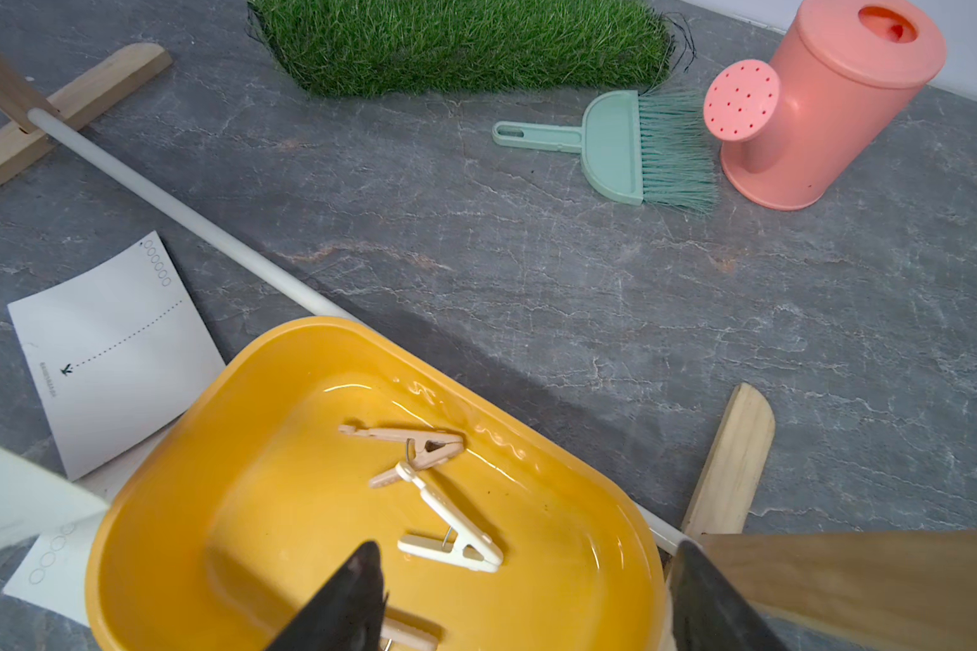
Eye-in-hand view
Query: left or right of the jaws: the white clothespin near (471, 552)
Result: left
Query: What about the yellow tray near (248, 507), within 50 cm of the jaw tips? Yes or no?
Result: yes
Query: Advance the TCP 20 cm along its approach direction: would it remain short of the white clothespin near (471, 552)? Yes or no?
Result: no
